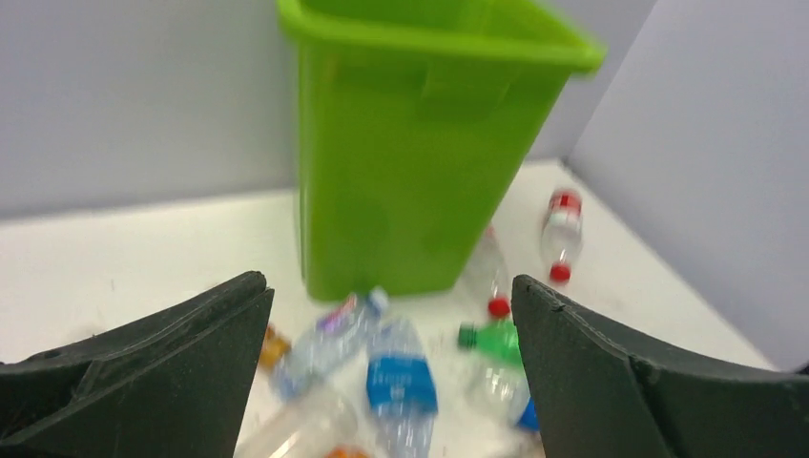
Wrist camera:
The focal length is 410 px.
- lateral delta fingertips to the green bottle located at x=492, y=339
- My estimate is 12.3 centimetres right.
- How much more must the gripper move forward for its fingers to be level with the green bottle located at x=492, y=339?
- 15.7 centimetres forward.
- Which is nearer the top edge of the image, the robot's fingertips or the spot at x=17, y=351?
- The robot's fingertips are nearer the top of the image than the spot at x=17, y=351.
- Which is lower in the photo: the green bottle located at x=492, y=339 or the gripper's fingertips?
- The green bottle located at x=492, y=339 is lower in the photo.
